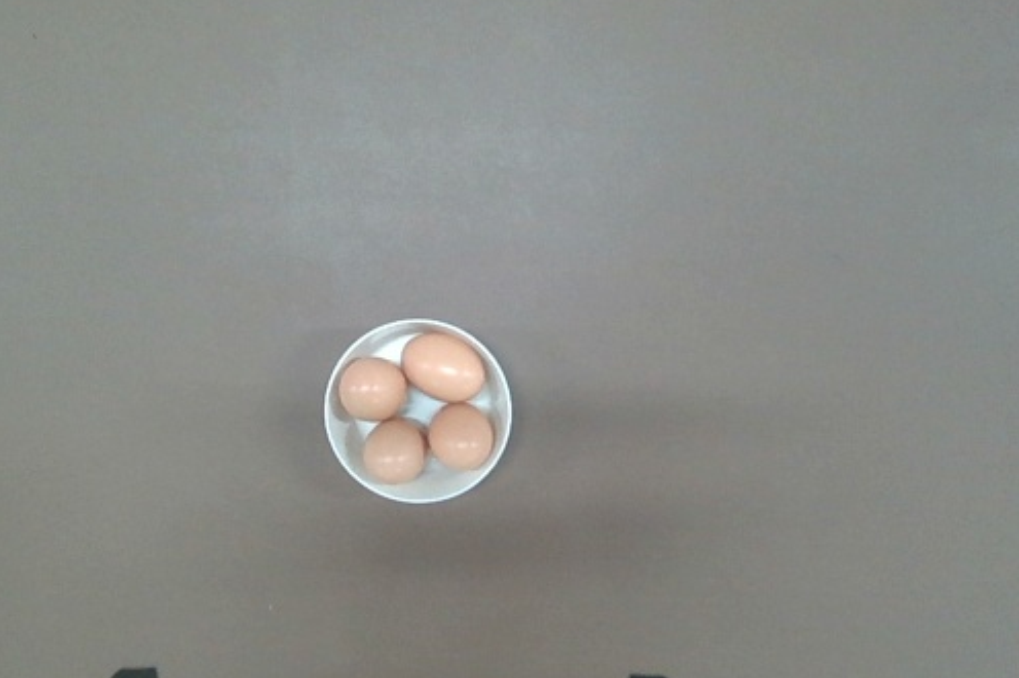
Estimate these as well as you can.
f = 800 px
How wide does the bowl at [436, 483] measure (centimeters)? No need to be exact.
12 cm

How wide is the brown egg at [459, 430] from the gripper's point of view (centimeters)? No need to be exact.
4 cm

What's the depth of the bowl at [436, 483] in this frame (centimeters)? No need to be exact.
52 cm

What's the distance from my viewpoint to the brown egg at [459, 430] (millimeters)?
508 mm

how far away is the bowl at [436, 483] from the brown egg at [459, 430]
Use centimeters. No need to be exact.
4 cm

